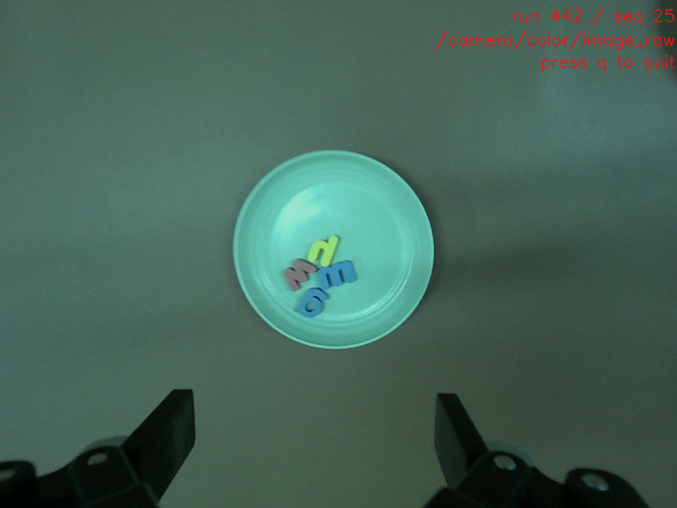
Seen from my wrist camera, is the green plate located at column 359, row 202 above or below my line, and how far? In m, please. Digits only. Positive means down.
-0.097
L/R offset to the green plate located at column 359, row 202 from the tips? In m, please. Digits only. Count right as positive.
+0.029
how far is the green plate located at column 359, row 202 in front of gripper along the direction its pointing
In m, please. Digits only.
0.266
